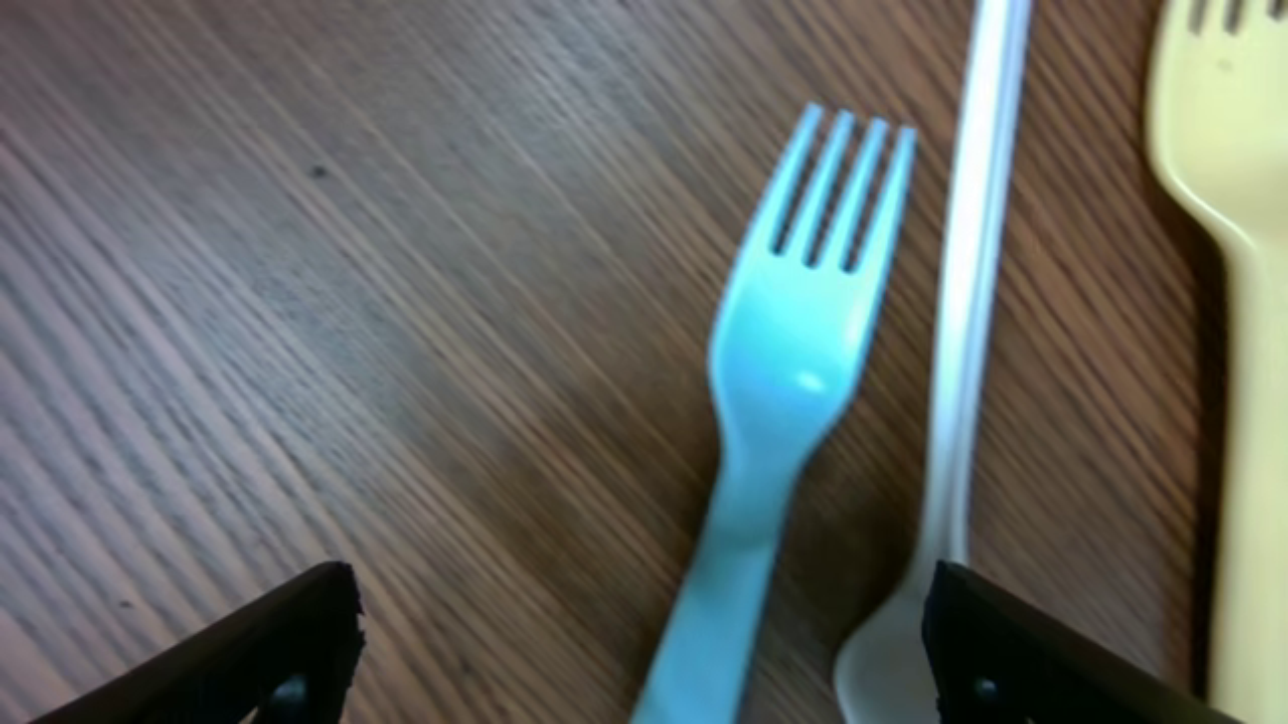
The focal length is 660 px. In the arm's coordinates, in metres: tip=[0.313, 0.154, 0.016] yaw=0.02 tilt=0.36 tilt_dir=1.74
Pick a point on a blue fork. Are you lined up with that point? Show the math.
Blue fork: at (801, 302)
Where the gripper would land: (648, 528)
Gap right in the picture: about 0.027 m
Gap up in the picture: about 0.042 m
Picture right, in the arm's axes = (cos(yaw), sin(yaw)) = (cos(0.02), sin(0.02)) = (1.000, 0.020)
Picture up, in the arm's axes = (-sin(yaw), cos(yaw)) = (-0.020, 1.000)
Move = gap right * picture right + gap up * picture up = 0.027 * (1.000, 0.020) + 0.042 * (-0.020, 1.000) = (0.026, 0.043) m
New position = tip + move = (0.313, 0.154) + (0.026, 0.043) = (0.339, 0.197) m
Length of the move = sqrt(0.026^2 + 0.043^2) = 0.050 m
Lined up (within 0.02 m)? 0.050 >= 0.02, so no
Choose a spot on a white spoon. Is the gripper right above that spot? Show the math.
White spoon: at (999, 33)
Where the gripper would land: (648, 528)
Gap right in the picture: about 0.059 m
Gap up in the picture: about 0.088 m
Picture right, in the arm's axes = (cos(yaw), sin(yaw)) = (cos(0.02), sin(0.02)) = (1.000, 0.020)
Picture up, in the arm's axes = (-sin(yaw), cos(yaw)) = (-0.020, 1.000)
Move = gap right * picture right + gap up * picture up = 0.059 * (1.000, 0.020) + 0.088 * (-0.020, 1.000) = (0.057, 0.089) m
New position = tip + move = (0.313, 0.154) + (0.057, 0.089) = (0.370, 0.243) m
Length of the move = sqrt(0.057^2 + 0.089^2) = 0.106 m
Lined up (within 0.02 m)? 0.106 >= 0.02, so no
